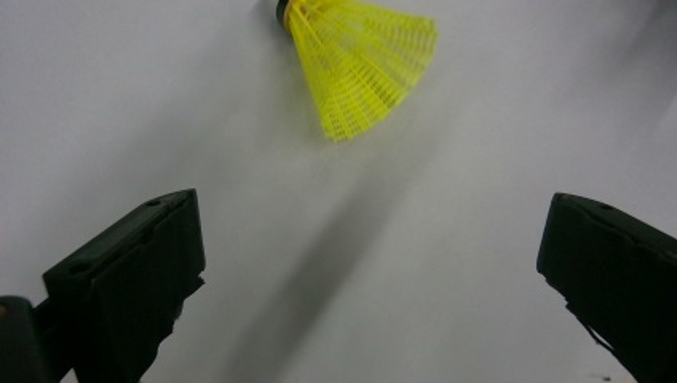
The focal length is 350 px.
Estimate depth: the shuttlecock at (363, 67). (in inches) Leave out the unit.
6.9
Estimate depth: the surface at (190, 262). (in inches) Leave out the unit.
3.3
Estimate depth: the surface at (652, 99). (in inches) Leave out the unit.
8.0
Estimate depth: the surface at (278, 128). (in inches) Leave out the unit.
6.8
